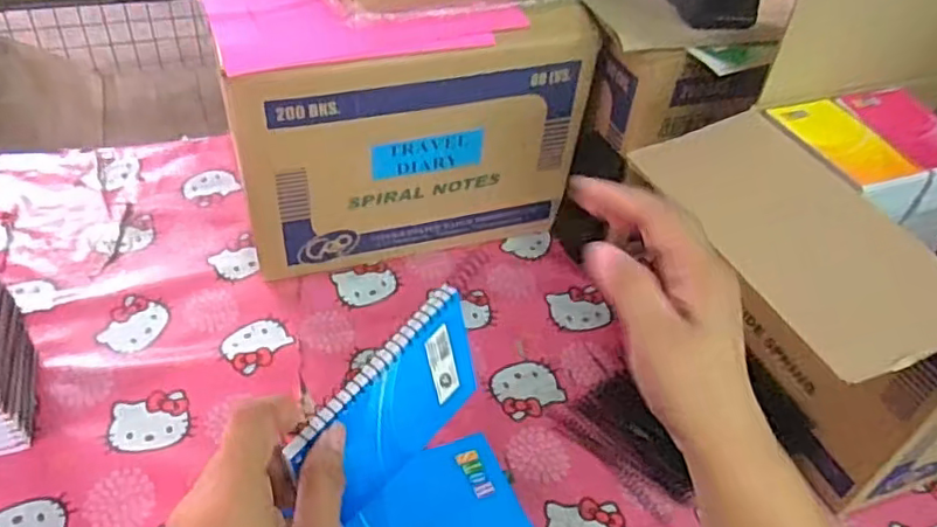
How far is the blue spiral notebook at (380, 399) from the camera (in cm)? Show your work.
Opposite edges: (460, 295), (291, 470)
True size ≈ 13.2 cm
Size in pixels = sqrt((460 - 291)^2 + (470 - 295)^2) = 243 px
Focal length ≈ 700 px
Depth = focal length * true size / size in pixels = 700 * 13.2 / 243 = 38.0 cm
